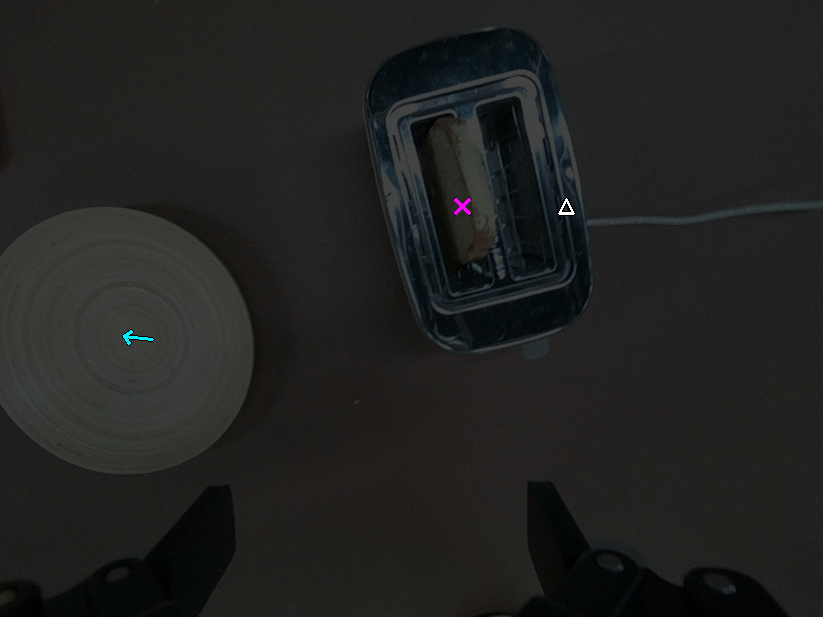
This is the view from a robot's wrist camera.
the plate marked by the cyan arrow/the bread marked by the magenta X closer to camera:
bread
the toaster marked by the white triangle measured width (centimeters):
15.6
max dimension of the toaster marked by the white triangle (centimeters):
24.6
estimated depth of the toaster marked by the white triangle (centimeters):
39.5
